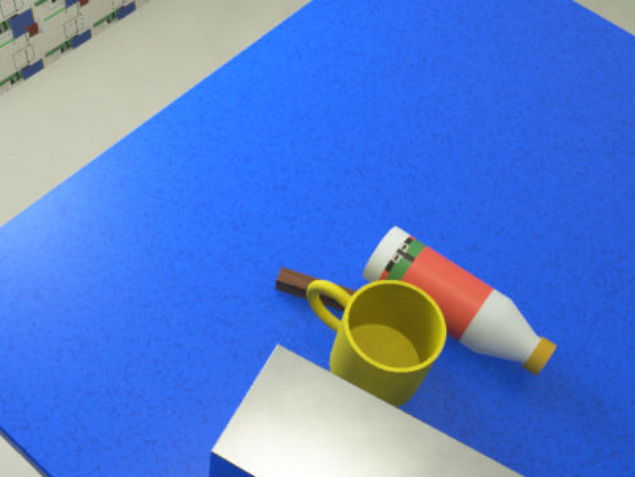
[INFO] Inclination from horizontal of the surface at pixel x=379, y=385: 90°
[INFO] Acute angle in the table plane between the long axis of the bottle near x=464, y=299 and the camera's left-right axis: 35°
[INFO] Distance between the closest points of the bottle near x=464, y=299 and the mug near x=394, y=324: 1.5cm
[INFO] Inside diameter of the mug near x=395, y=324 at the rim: 7.1cm
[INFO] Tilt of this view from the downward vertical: 35°
